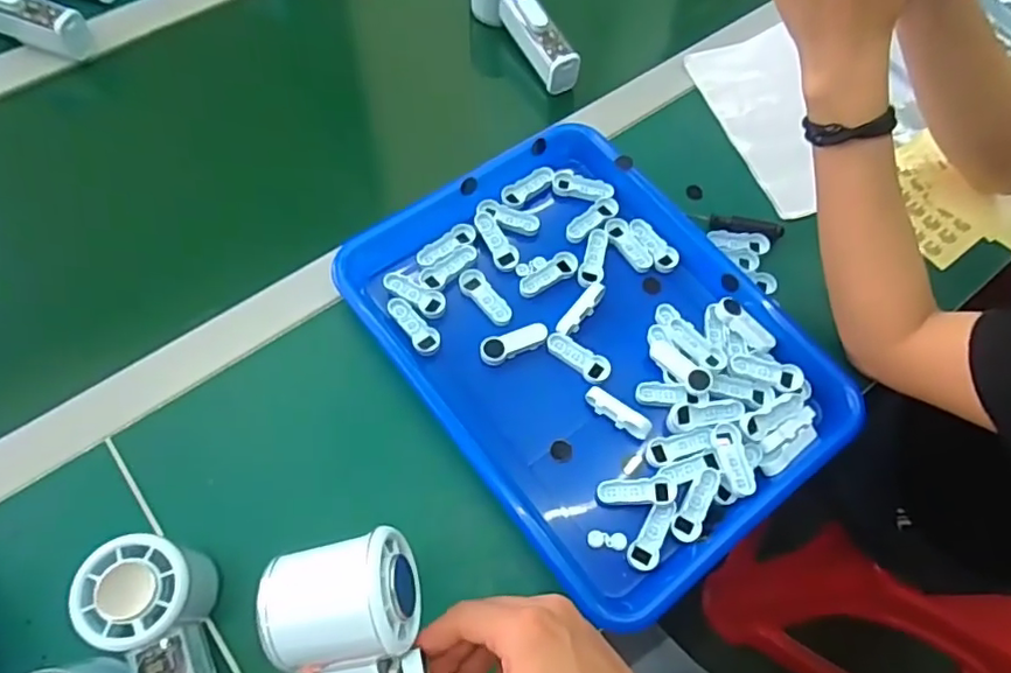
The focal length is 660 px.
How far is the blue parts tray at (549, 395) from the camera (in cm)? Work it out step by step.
Opposite edges: (434, 191), (752, 529)
Physical size ≈ 34.5 cm
Size in the image = √((752 − 434)² + (529 − 191)²) = 464 px
Depth = focal length × physical size ÷ size in the image = 660 × 34.5 ÷ 464 = 49.1 cm
